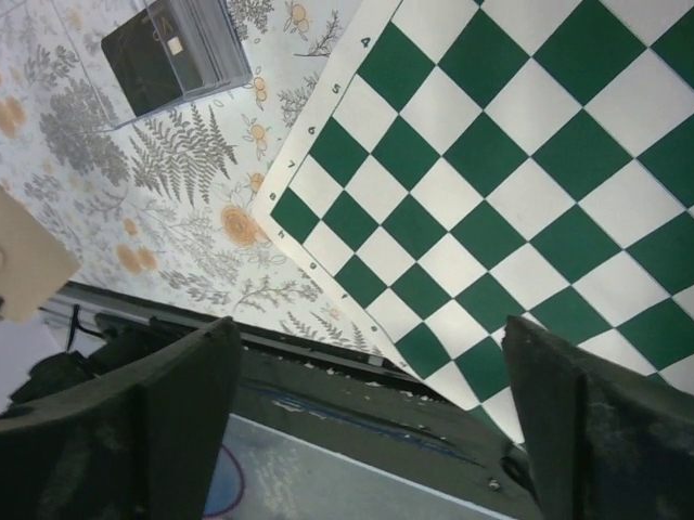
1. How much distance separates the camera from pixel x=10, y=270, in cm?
about 39.3 centimeters
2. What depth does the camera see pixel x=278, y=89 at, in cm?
about 33.4 centimeters
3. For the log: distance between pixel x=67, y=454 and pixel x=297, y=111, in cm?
about 29.7 centimeters
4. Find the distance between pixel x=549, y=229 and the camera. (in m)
about 0.271 meters
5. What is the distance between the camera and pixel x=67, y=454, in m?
about 0.068 meters
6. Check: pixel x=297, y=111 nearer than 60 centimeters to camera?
yes
